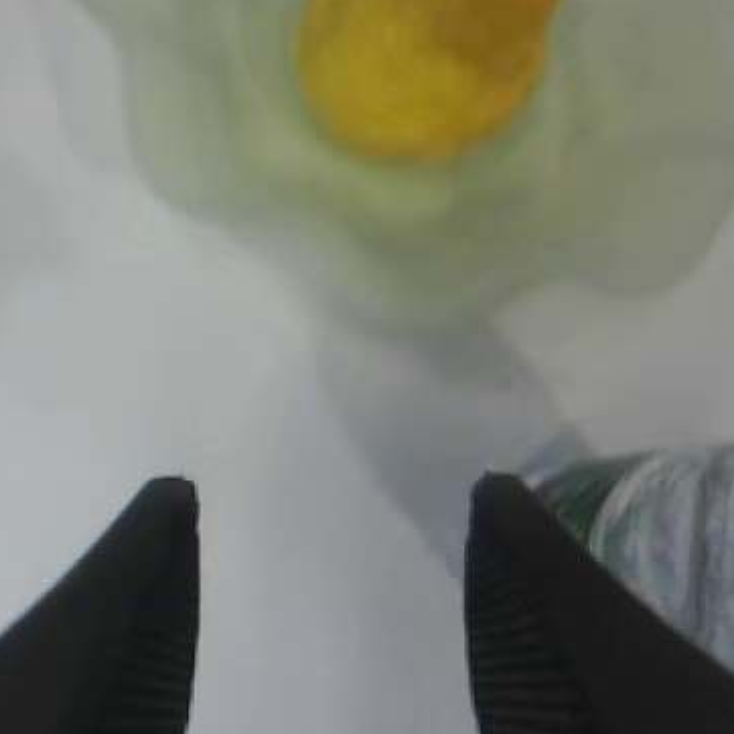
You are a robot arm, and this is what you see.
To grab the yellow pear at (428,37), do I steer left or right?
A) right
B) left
A
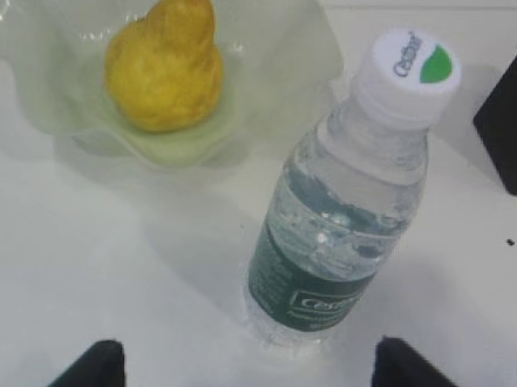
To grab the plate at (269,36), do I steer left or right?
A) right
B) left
A
